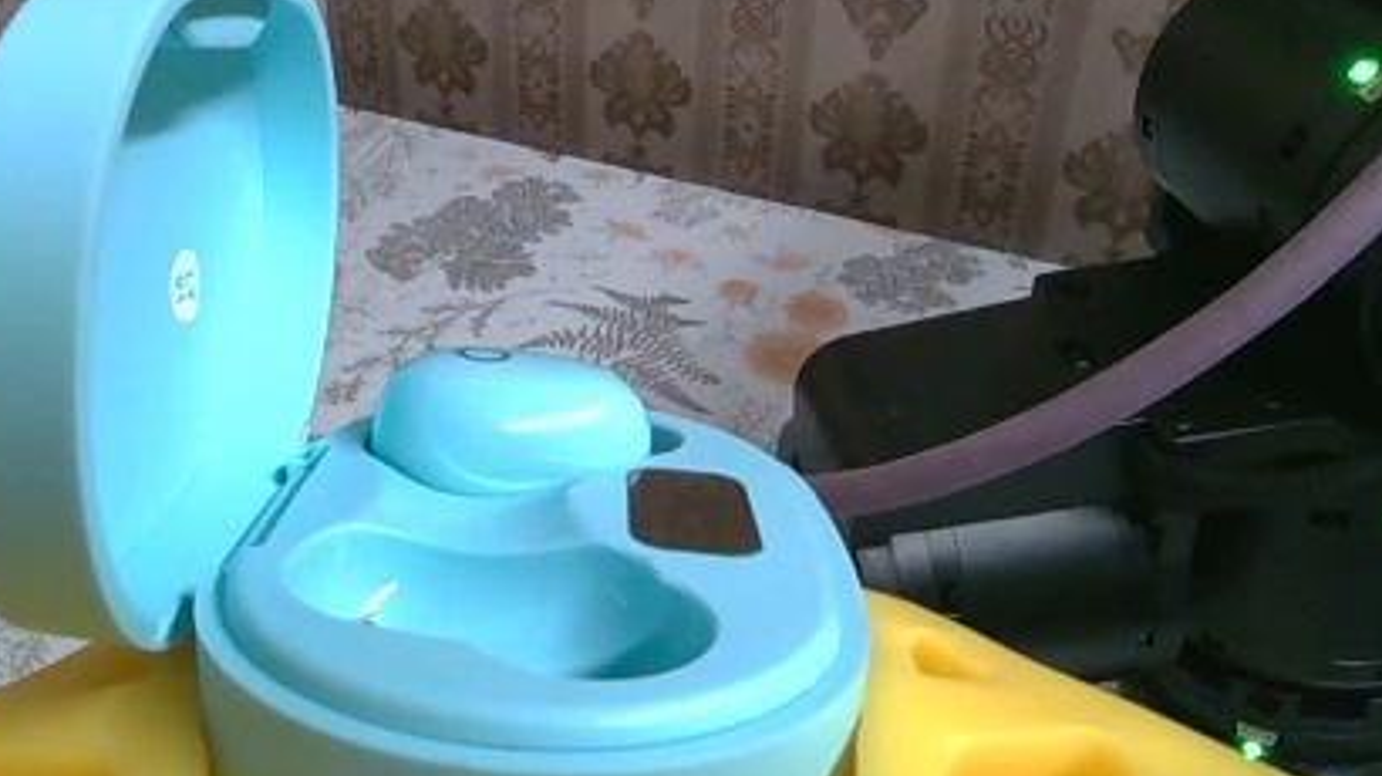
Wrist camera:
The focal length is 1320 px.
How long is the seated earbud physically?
About 2.1 centimetres
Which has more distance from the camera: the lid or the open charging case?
The lid
